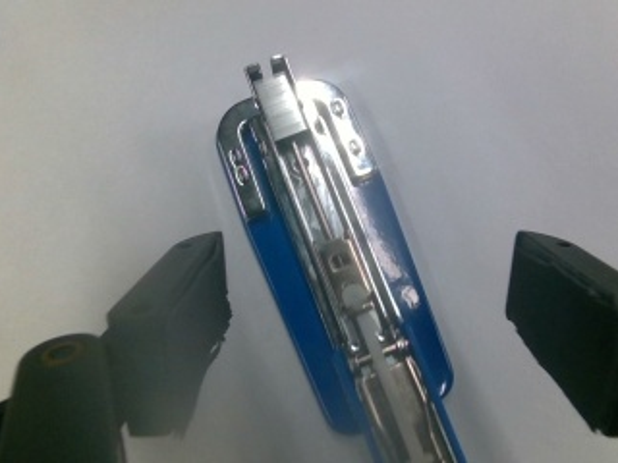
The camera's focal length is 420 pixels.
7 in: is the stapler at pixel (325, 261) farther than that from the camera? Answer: No
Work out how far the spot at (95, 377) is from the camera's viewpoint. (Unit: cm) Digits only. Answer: 5.7
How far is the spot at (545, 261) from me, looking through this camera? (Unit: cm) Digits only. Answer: 8.3
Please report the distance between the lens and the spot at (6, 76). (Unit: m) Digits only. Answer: 0.197
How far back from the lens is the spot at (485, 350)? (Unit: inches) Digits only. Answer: 6.0
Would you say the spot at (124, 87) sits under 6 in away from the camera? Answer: No
